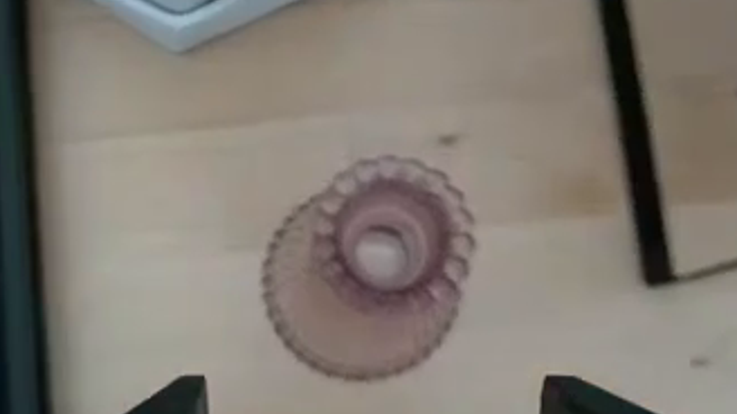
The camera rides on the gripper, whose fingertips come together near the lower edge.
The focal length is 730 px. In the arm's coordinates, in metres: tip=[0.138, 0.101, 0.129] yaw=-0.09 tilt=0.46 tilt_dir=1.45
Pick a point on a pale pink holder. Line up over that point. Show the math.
Pale pink holder: at (367, 266)
Where the gripper would land: (323, 369)
Offset right in the image ≈ 0.016 m
Offset up in the image ≈ 0.037 m
Image right, in the arm's axes = (cos(yaw), sin(yaw)) = (cos(-0.09), sin(-0.09)) = (0.996, -0.090)
Image up, in the arm's axes = (-sin(yaw), cos(yaw)) = (0.090, 0.996)
Move = offset right * image right + offset up * image up = 0.016 * (0.996, -0.090) + 0.037 * (0.090, 0.996) = (0.019, 0.035) m
Target = tip + move = (0.138, 0.101) + (0.019, 0.035) = (0.157, 0.136) m
Length of the move = sqrt(0.019^2 + 0.035^2) = 0.040 m
Lined up already (within 0.02 m)? 0.040 >= 0.02, so no
